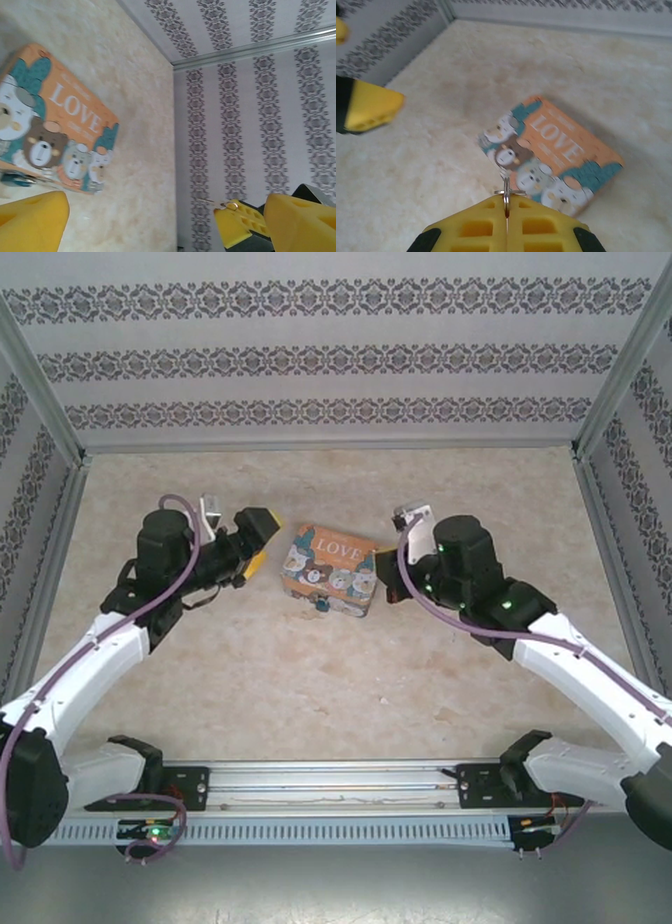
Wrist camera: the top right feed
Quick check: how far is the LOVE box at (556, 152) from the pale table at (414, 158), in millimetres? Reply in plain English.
Measured point to point, the LOVE box at (556, 152) and the pale table at (414, 158) are 307 millimetres apart.
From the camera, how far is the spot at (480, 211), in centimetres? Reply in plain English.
In this image, the depth of the spot at (480, 211) is roughly 7.5 centimetres.
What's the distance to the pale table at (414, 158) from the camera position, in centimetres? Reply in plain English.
The distance between the lens and the pale table at (414, 158) is 43.7 centimetres.
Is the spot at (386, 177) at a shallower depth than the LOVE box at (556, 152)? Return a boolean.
false
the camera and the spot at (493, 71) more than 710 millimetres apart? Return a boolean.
false
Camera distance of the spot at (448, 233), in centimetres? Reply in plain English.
Relative to the camera, the spot at (448, 233) sits at a depth of 6.2 centimetres.
